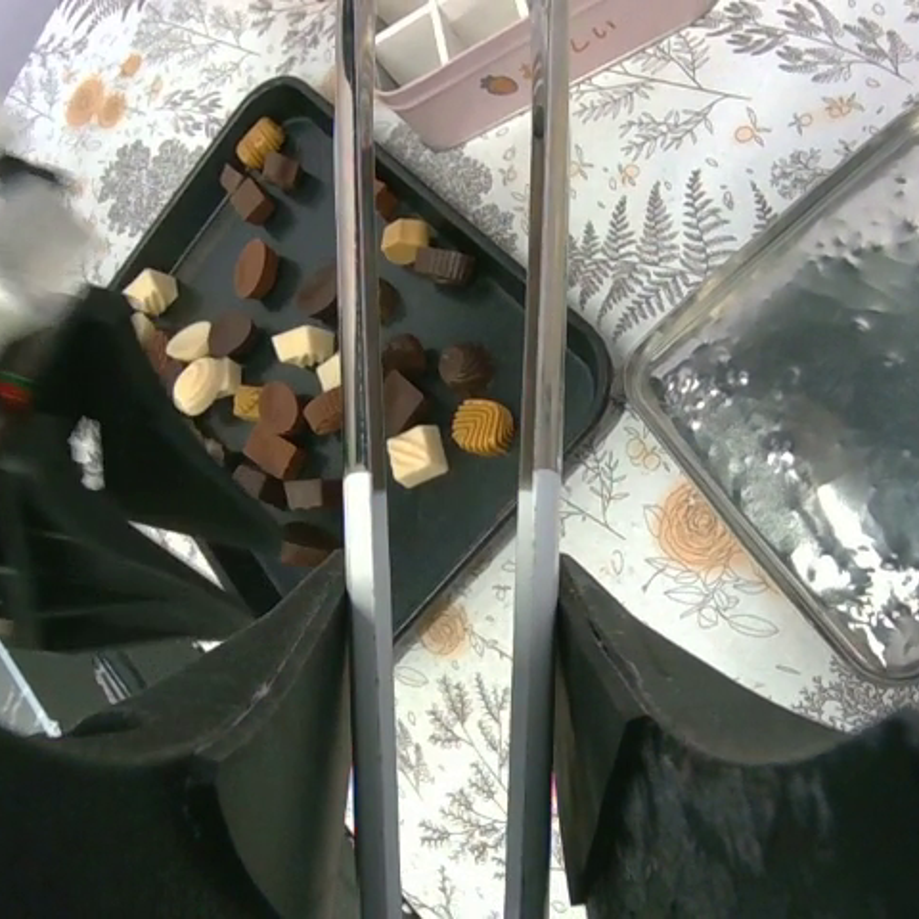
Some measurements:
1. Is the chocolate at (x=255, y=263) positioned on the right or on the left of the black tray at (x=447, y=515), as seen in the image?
left
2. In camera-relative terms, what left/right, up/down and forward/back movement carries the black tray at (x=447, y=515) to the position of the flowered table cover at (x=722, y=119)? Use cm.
right: 13.5 centimetres / up: 19.5 centimetres / back: 3.2 centimetres
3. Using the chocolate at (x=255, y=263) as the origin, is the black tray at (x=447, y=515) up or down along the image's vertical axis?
down
